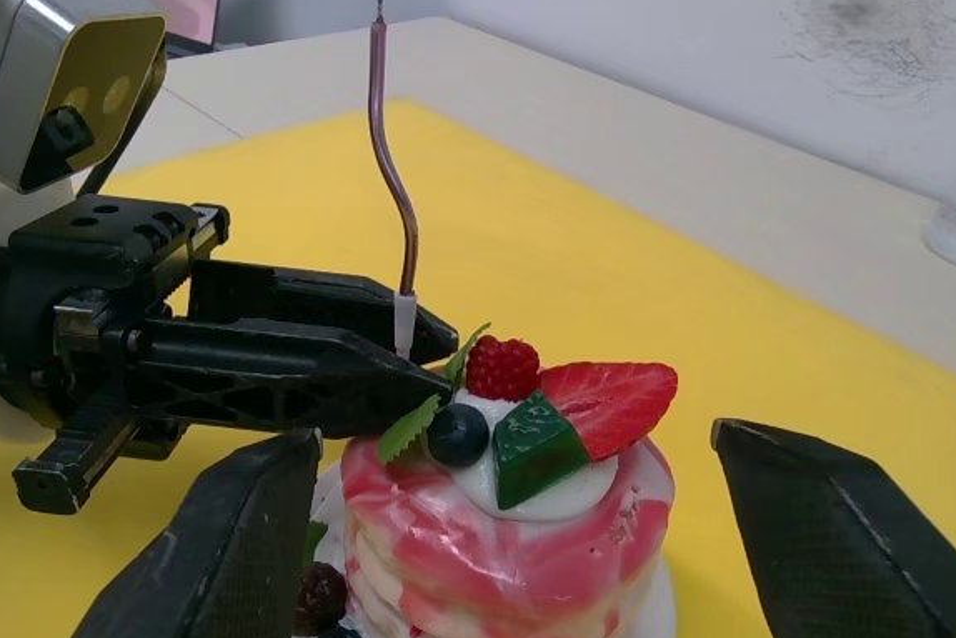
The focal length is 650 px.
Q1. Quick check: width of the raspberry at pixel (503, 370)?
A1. Roughly 0.017 m

